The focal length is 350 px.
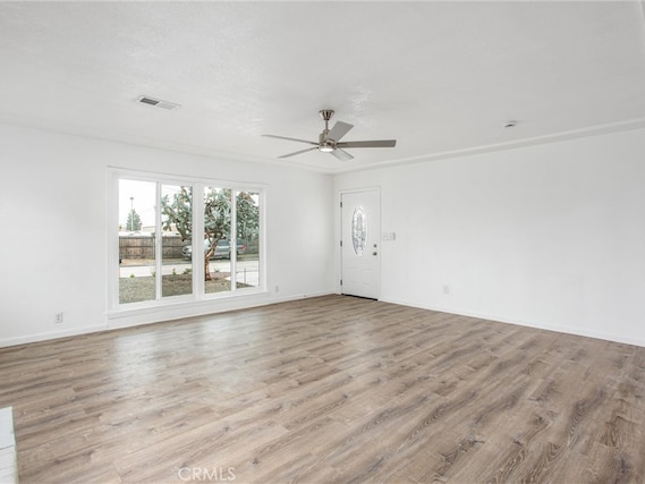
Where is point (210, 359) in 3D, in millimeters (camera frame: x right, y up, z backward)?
(-1199, -1257, -3754)

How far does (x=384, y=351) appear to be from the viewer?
13.3 ft

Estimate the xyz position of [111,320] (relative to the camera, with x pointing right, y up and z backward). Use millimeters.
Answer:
(-2939, -1089, -4882)

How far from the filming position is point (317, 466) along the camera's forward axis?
2070 millimetres

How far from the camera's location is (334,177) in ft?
25.6

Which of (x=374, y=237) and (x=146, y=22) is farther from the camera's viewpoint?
(x=374, y=237)

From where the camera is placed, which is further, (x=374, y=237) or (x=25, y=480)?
(x=374, y=237)

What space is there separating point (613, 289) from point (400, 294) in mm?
3128

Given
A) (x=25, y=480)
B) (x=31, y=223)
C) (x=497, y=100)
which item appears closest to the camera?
(x=25, y=480)

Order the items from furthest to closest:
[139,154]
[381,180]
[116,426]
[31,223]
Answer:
[381,180] > [139,154] > [31,223] > [116,426]

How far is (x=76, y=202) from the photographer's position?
4.60 m

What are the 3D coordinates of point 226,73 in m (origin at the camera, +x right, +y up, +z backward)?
(-0.78, 1.36, -2.84)

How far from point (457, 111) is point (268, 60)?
2.16m

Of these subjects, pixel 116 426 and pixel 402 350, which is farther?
pixel 402 350

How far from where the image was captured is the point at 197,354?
393 centimetres

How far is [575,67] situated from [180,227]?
5.24 m

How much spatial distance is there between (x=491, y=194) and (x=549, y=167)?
0.84 meters

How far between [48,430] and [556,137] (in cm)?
606

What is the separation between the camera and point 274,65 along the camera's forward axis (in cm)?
272

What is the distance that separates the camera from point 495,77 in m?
2.98

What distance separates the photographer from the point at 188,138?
4.84 meters

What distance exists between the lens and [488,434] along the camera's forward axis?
7.92 feet

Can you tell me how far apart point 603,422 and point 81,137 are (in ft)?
20.4
